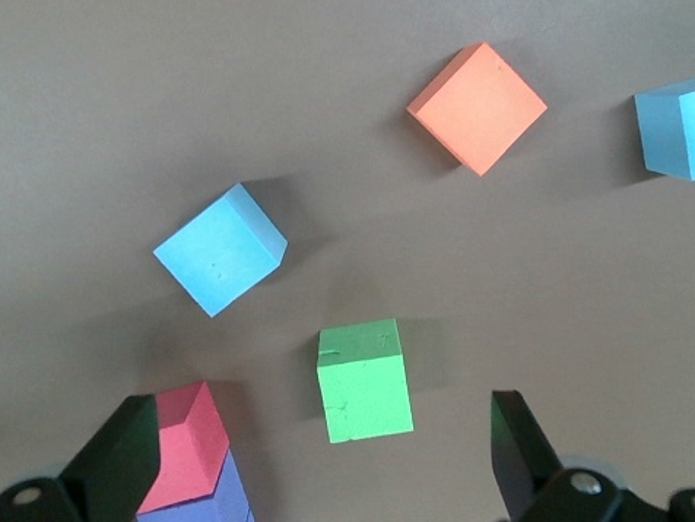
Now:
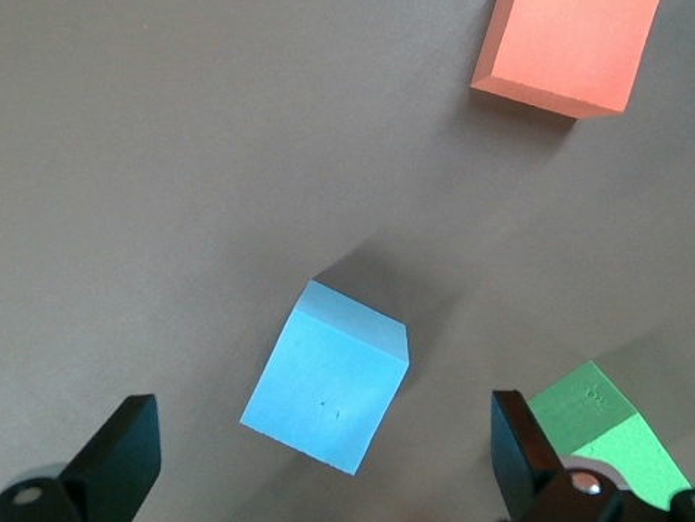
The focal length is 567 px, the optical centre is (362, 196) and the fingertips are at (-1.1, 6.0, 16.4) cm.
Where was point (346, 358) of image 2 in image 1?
[241, 243]
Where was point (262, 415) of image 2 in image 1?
[170, 254]
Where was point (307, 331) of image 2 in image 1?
[224, 214]
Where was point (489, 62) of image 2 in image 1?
[421, 103]
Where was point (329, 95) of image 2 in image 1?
[310, 65]
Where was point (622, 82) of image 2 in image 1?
[489, 159]
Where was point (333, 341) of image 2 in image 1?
[238, 228]
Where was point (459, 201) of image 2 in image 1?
[362, 178]
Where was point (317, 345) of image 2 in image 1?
[227, 227]
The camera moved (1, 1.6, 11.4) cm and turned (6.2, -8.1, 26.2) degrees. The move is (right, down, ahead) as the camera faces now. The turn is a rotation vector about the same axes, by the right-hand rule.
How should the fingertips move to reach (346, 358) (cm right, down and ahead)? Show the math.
Match in image 1: (241, 243)
Lens distortion: small
Without the rotation = (241, 243) rotated by (-6.2, 8.1, -26.2) degrees = (366, 333)
Disparity in y = 333 - 358 = -25 px
Pixels from centre = 333 - 196 = 137 px
Depth = (focal length × move down - pixels from centre × move ahead) / disparity = (567 × 1.6 - 137 × 11.4) / (-25) = (907.2 - 1561.8) / (-25) = -654.6 / (-25) = 26.2 cm
Right of the camera = (x - centre x) × depth / focal length = (346 - 362) × 26.2 / 567 = -0.7 cm
Down from the camera = (y - centre y) × depth / focal length = (358 - 196) × 26.2 / 567 = 7.5 cm
From the fingertips = (right, down, depth) - fingertips = (-0.7, 7.5, 26.2) - (-1.1, 6.0, 16.4) = (0.4, 1.5, 9.8) cm
Between the fingers? no
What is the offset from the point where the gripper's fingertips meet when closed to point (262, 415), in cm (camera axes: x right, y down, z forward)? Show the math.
Match in image 1: (170, 254)
Lens distortion: small
Without the rotation = (170, 254) rotated by (-6.2, 8.1, -26.2) degrees = (308, 373)
Disparity in x = 308 - 262 = 46 px
Pixels from centre = 308 - 362 = -54 px
Depth = (focal length × move right - pixels from centre × move ahead) / disparity = (567 × 1 - (-54) × 11.4) / 46 = (567 - (-615.6)) / 46 = 1182.6 / 46 = 25.7 cm
Right of the camera = (x - centre x) × depth / focal length = (262 - 362) × 25.7 / 567 = -4.5 cm
Down from the camera = (y - centre y) × depth / focal length = (415 - 196) × 25.7 / 567 = 9.9 cm
From the fingertips = (right, down, depth) - fingertips = (-4.5, 9.9, 25.7) - (-1.1, 6.0, 16.4) = (-3.4, 3.9, 9.3) cm
Between the fingers? no
